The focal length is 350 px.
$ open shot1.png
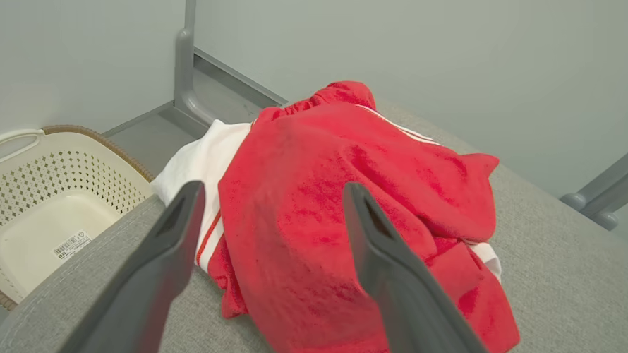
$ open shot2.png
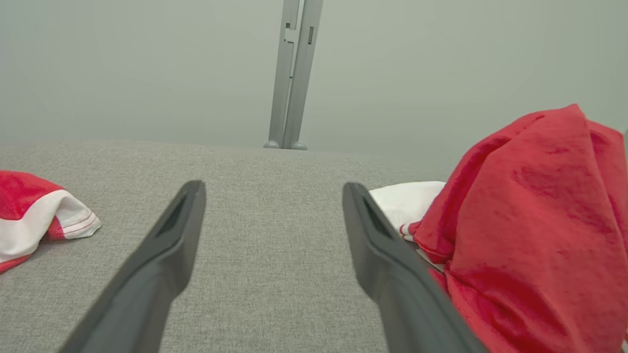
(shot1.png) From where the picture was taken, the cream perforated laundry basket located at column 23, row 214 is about 50.0cm away.
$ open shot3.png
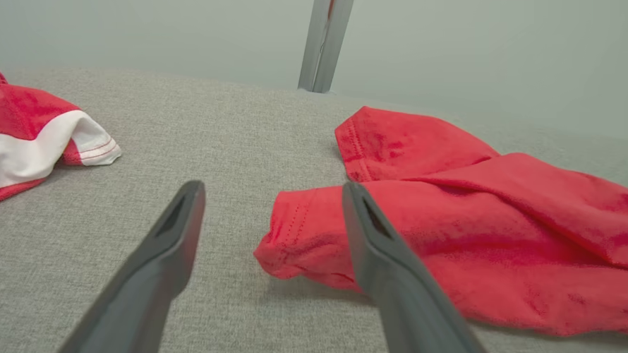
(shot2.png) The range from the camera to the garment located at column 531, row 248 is 22.0cm.
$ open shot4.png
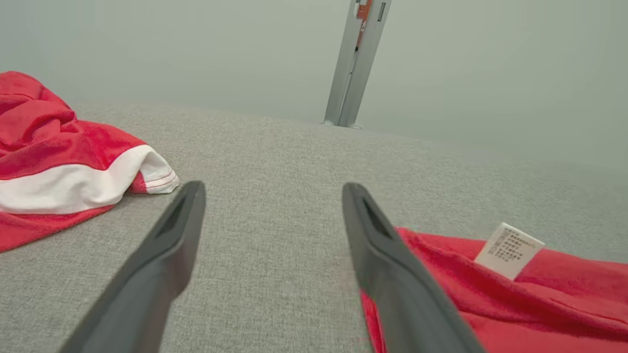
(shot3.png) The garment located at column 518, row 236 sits 22.1cm from the camera.
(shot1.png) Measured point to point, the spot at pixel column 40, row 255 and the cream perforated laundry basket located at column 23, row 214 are 8.1cm apart.
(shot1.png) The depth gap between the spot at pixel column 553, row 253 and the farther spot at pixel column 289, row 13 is 40.8cm.
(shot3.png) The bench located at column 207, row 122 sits 30.9cm from the camera.
